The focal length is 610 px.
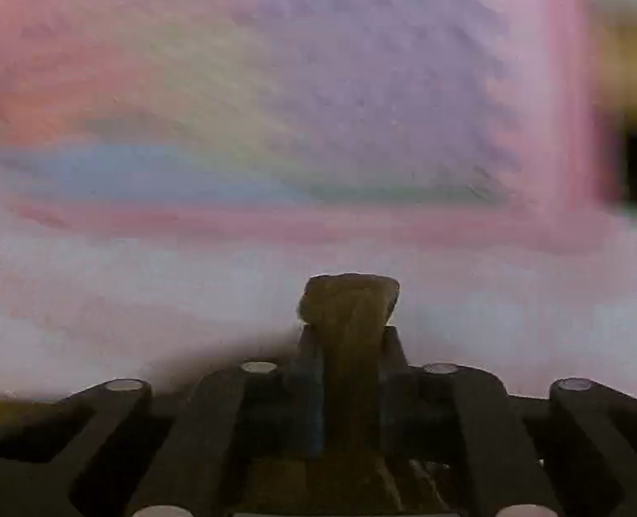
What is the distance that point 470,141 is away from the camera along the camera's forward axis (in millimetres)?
217

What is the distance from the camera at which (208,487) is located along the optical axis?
0.217ft

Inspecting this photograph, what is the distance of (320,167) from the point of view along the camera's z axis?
0.26m

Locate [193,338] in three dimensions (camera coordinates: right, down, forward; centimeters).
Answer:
(-5.5, 3.6, 27.1)

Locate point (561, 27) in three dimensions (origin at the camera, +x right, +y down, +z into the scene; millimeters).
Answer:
(78, -72, 178)

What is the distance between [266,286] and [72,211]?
0.643 ft

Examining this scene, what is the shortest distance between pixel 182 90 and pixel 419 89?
0.12 metres

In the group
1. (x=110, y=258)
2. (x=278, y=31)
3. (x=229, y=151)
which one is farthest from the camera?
(x=110, y=258)

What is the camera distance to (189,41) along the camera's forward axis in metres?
0.27

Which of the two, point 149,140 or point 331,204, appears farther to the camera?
point 149,140

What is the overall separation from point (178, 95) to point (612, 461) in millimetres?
267

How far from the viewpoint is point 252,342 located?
0.838 feet

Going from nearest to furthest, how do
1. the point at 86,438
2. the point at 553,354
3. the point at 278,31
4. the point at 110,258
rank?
the point at 86,438 → the point at 553,354 → the point at 278,31 → the point at 110,258

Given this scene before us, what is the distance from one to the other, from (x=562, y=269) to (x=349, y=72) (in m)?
0.11

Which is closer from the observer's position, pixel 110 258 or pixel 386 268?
pixel 386 268

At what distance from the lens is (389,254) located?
0.25 m

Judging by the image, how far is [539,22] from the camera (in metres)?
0.18

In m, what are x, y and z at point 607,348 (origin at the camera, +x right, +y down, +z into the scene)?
(0.091, 0.030, 0.181)

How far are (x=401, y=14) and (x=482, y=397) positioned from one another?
0.16 metres

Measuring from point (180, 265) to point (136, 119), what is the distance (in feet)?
0.27

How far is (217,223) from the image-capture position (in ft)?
1.03

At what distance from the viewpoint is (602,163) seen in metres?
0.19

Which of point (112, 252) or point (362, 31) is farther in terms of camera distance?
point (112, 252)
